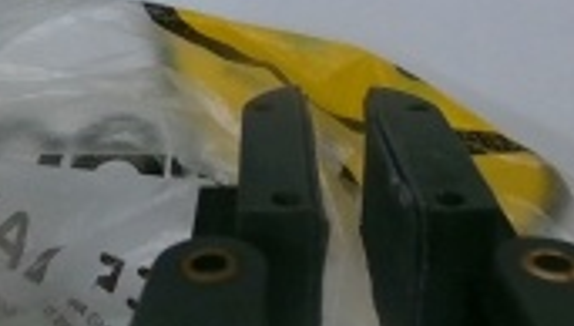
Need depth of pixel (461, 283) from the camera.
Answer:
roughly 7.7 centimeters
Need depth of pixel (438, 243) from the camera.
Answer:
roughly 7.7 centimeters
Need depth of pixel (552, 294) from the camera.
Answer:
roughly 6.6 centimeters
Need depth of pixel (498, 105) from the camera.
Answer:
roughly 22.4 centimeters
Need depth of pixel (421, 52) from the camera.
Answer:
roughly 24.0 centimeters
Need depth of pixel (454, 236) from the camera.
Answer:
roughly 7.7 centimeters
